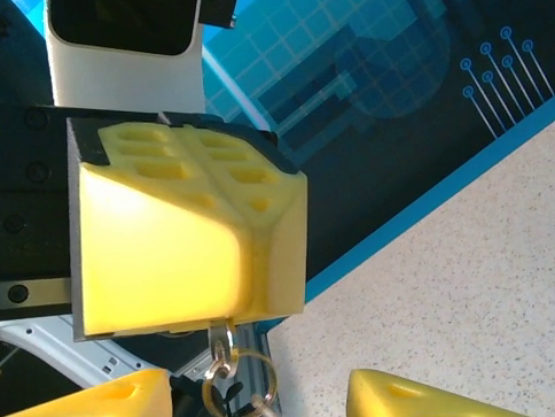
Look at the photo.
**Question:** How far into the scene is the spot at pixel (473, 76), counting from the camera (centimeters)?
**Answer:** Maybe 74.2 centimeters.

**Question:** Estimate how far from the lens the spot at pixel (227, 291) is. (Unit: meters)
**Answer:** Its depth is about 0.074 meters.

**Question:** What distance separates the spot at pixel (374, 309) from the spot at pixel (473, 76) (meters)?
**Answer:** They're about 0.414 meters apart.

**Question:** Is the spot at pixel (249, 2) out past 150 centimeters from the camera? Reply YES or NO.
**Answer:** NO

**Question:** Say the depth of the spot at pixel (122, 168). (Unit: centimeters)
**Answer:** About 8.5 centimeters.

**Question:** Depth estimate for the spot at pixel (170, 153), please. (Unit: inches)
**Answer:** Depth: 4.0 inches.

